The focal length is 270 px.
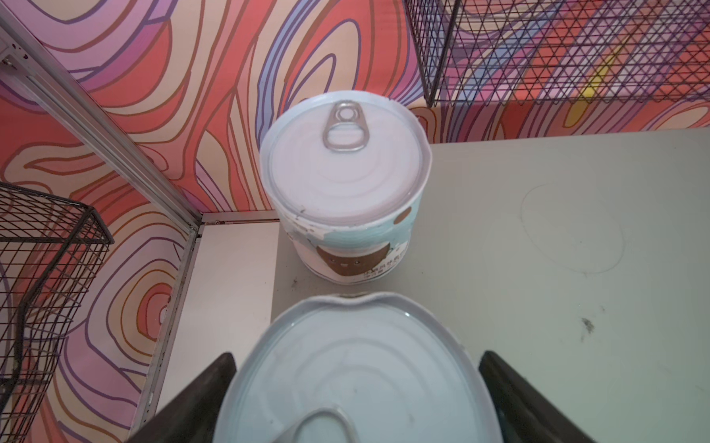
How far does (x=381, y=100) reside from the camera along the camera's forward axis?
0.131 m

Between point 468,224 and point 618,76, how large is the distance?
428mm

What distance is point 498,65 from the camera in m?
0.366

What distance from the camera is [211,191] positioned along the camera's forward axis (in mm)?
560

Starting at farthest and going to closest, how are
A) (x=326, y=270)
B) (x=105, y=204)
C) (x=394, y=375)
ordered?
(x=105, y=204) → (x=326, y=270) → (x=394, y=375)

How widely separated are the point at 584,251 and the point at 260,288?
0.492 metres

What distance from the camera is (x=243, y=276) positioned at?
530 mm

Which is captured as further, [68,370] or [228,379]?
[68,370]

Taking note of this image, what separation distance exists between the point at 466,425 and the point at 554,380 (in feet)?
0.307

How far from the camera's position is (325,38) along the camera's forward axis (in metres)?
0.332

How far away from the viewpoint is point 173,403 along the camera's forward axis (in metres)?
0.071

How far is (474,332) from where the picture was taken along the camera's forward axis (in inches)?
5.50

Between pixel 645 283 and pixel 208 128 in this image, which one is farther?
pixel 208 128

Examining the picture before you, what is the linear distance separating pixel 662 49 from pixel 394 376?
555 mm

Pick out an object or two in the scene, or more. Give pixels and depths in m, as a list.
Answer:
- short silver-lidded can [353, 392]: 0.072 m
- blue-and-brown label [355, 259]: 0.125 m
- pale grey metal cabinet worktop [551, 273]: 0.153 m

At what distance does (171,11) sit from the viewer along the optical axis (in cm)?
30.1

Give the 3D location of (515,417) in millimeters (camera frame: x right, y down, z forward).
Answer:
(44, 51, 74)

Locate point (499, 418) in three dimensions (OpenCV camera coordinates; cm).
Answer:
(4.4, 5.6, 8.2)
